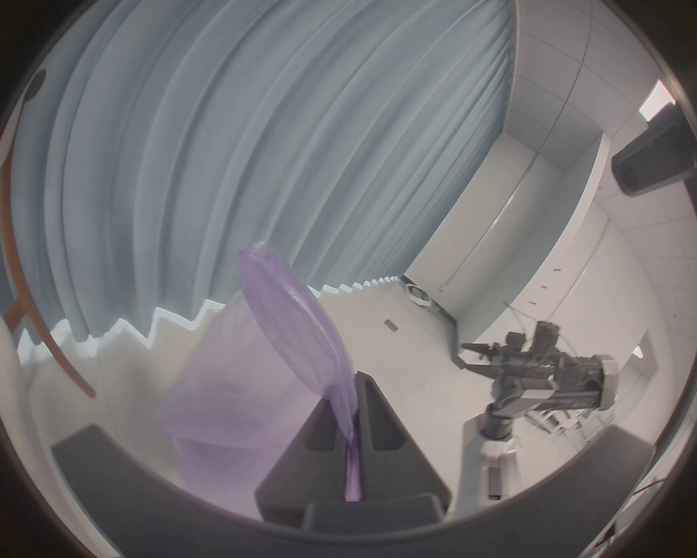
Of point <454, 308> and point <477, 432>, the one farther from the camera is point <454, 308>.
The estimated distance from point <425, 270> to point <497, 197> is 147 centimeters.
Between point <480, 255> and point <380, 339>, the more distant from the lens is point <480, 255>.
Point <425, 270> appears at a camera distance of 266 centimeters.
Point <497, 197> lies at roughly 201 centimeters from the camera.
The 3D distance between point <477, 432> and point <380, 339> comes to 92 centimeters.
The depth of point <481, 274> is 227 centimeters.
